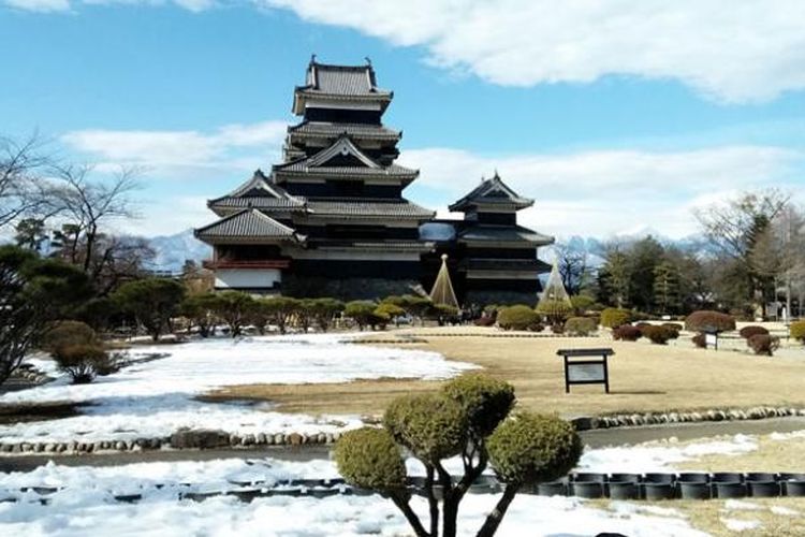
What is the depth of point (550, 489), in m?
7.676
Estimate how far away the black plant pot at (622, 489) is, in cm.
752.3
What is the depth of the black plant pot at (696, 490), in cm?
748.4
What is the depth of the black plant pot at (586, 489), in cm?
757.4
